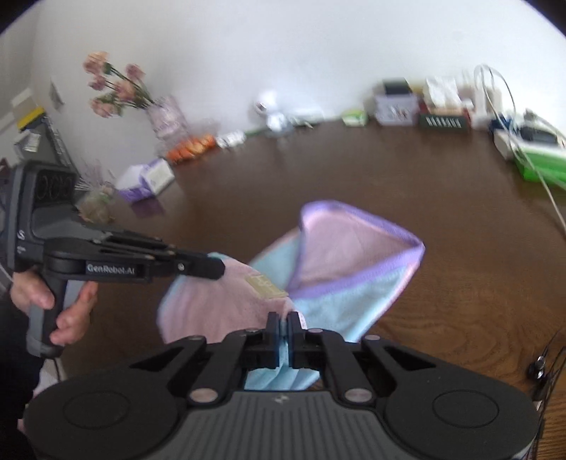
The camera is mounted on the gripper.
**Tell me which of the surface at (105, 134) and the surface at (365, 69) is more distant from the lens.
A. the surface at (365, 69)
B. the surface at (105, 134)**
B.

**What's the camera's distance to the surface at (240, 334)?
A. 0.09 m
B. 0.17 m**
A.

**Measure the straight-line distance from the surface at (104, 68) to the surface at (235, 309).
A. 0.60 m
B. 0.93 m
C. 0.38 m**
B.

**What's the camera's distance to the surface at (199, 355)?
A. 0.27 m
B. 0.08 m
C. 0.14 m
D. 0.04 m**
B.

